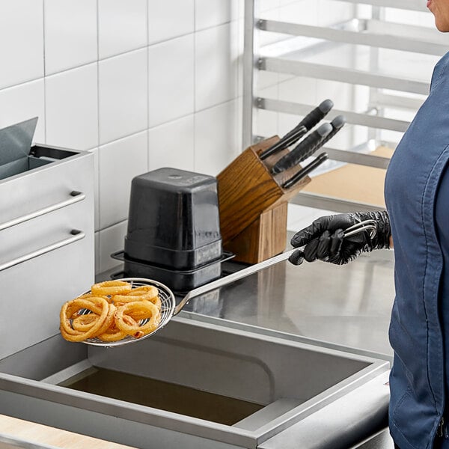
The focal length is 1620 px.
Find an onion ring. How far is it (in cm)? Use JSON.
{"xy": [77, 307], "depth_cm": 252.0}
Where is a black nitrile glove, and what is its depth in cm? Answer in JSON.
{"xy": [334, 240], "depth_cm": 246.7}
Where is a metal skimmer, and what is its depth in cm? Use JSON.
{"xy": [209, 287], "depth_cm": 242.3}
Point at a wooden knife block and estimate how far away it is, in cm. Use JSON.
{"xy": [254, 203], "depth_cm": 294.9}
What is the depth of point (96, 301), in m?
2.514
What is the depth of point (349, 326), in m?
2.728
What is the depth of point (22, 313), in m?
2.497
